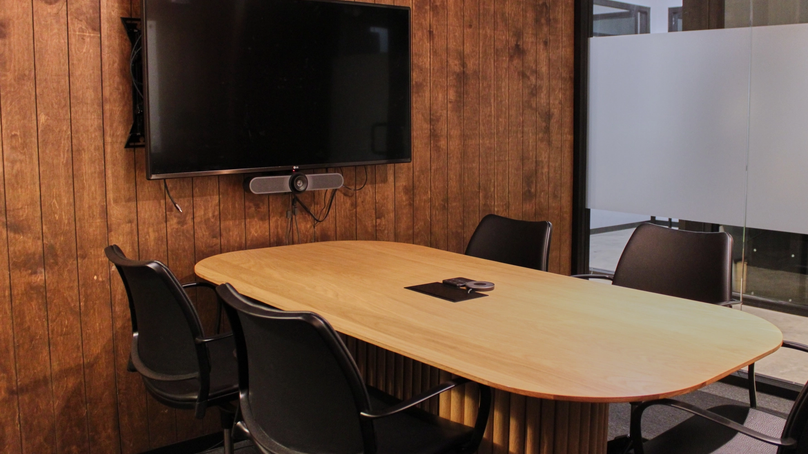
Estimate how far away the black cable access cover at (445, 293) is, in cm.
262.7
